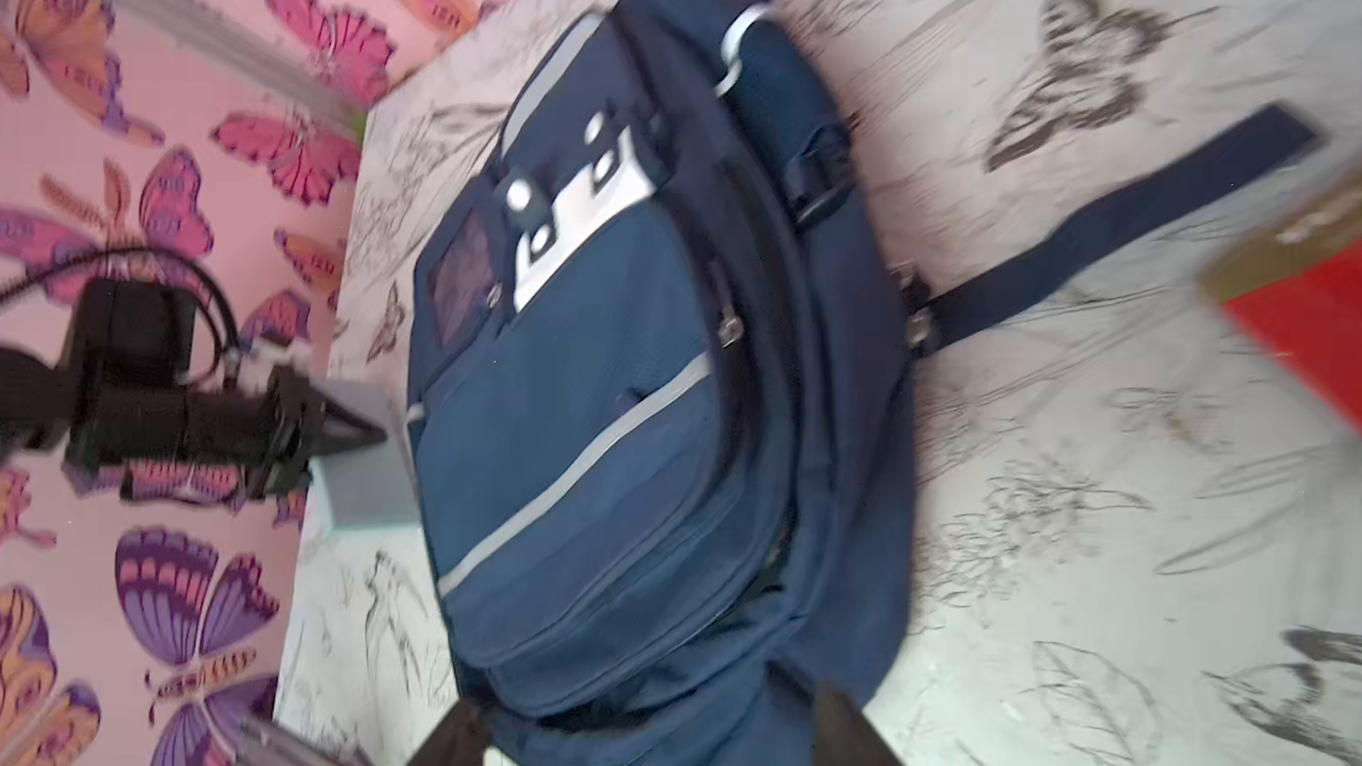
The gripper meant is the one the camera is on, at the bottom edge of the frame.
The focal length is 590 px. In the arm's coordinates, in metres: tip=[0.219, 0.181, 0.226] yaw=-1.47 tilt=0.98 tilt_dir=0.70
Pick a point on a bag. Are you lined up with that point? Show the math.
Bag: at (640, 392)
Spot straight below the gripper: (964, 634)
Gap right in the image ≈ -0.093 m
Gap up in the image ≈ 0.097 m
Image right, in the arm's axes = (cos(yaw), sin(yaw)) = (cos(-1.47), sin(-1.47)) = (0.101, -0.995)
Image up, in the arm's axes = (-sin(yaw), cos(yaw)) = (0.995, 0.101)
Move = gap right · image right + gap up · image up = -0.093 · (0.101, -0.995) + 0.097 · (0.995, 0.101) = (0.087, 0.102) m
Goal = tip + move = (0.219, 0.181) + (0.087, 0.102) = (0.306, 0.283) m
Length of the move = √(0.087² + 0.102²) = 0.134 m
Lined up (within 0.02 m)? 0.134 ≥ 0.02, so no
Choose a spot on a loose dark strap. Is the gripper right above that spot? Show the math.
Loose dark strap: at (1112, 219)
Spot straight below the gripper: (964, 634)
Gap right in the image ≈ 0.080 m
Gap up in the image ≈ 0.157 m
Image right, in the arm's axes = (cos(yaw), sin(yaw)) = (cos(-1.47), sin(-1.47)) = (0.101, -0.995)
Image up, in the arm's axes = (-sin(yaw), cos(yaw)) = (0.995, 0.101)
Move = gap right · image right + gap up · image up = 0.080 · (0.101, -0.995) + 0.157 · (0.995, 0.101) = (0.164, -0.064) m
Goal = tip + move = (0.219, 0.181) + (0.164, -0.064) = (0.383, 0.117) m
Length of the move = √(0.164² + (-0.064)²) = 0.176 m
Lined up (within 0.02 m)? 0.176 ≥ 0.02, so no
